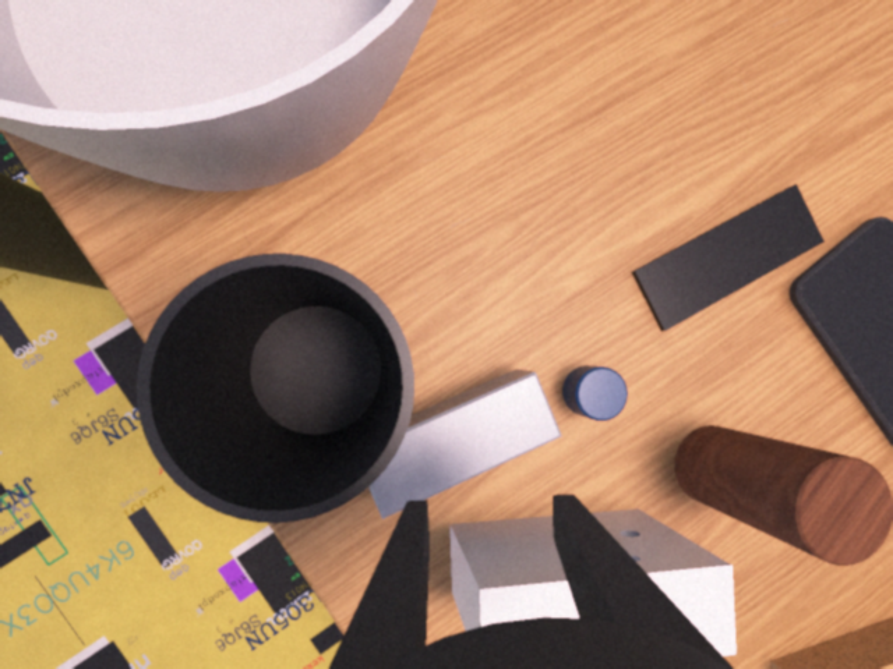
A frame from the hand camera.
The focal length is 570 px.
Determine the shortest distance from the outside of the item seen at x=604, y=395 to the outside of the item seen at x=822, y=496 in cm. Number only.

4

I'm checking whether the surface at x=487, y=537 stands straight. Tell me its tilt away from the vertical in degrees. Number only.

0

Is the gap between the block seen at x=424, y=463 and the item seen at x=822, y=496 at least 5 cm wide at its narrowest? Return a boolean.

True

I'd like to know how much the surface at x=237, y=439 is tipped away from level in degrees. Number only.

88

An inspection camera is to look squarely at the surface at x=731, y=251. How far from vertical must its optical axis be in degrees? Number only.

0

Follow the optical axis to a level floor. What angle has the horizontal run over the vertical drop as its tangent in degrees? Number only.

8

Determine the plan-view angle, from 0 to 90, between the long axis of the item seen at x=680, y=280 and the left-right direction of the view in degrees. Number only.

28

